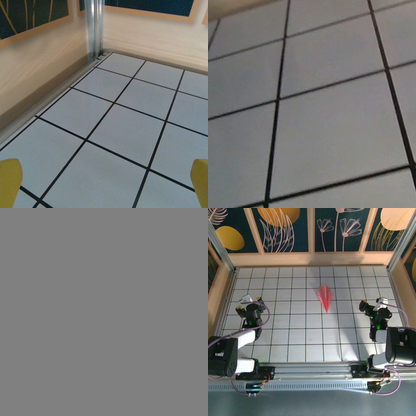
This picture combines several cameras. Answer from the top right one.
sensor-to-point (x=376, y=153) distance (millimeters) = 236
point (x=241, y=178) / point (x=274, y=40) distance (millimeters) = 177
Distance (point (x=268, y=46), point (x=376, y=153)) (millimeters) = 200
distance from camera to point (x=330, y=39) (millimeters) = 354
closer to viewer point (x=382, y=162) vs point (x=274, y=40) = point (x=382, y=162)
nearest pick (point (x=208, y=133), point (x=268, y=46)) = point (x=208, y=133)
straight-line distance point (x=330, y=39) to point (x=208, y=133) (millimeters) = 145
